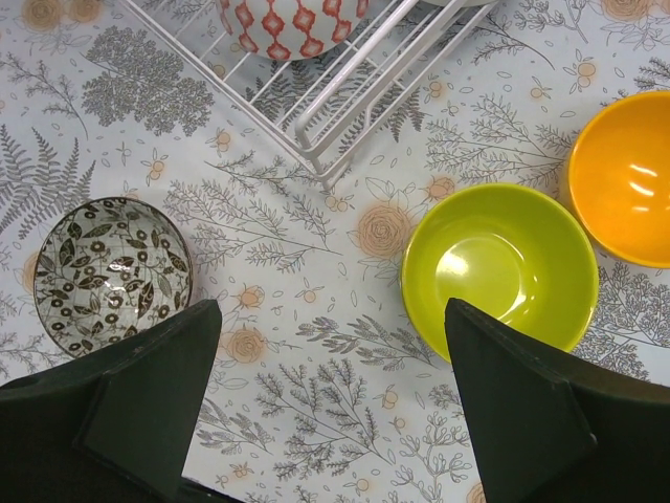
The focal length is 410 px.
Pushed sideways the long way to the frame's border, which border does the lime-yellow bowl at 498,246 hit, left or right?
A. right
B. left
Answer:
B
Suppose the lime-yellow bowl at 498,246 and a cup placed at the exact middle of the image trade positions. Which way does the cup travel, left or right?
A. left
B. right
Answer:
B
